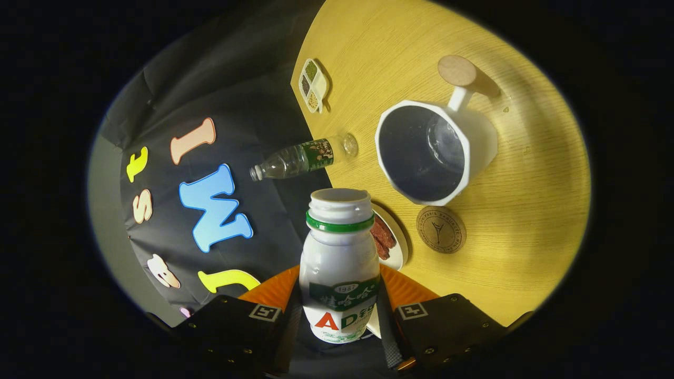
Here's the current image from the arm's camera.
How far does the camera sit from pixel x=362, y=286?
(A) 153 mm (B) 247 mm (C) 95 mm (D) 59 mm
C
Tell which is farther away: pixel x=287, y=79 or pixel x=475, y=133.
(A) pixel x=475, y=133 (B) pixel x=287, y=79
B
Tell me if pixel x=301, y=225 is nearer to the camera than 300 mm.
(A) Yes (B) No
B
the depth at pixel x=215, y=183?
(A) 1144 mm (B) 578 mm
B
